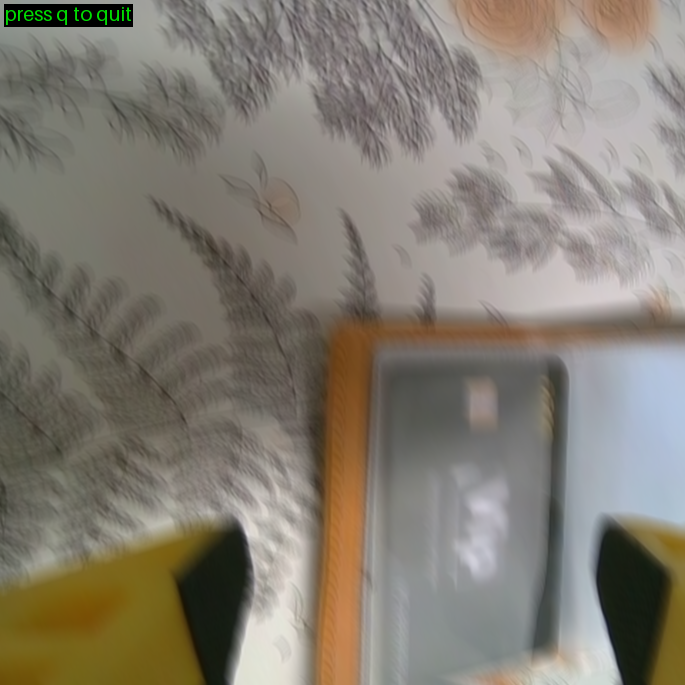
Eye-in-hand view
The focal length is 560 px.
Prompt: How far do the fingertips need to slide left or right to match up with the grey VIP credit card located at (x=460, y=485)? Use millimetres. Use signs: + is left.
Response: -10

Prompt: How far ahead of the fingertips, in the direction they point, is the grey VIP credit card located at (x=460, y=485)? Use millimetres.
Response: 45

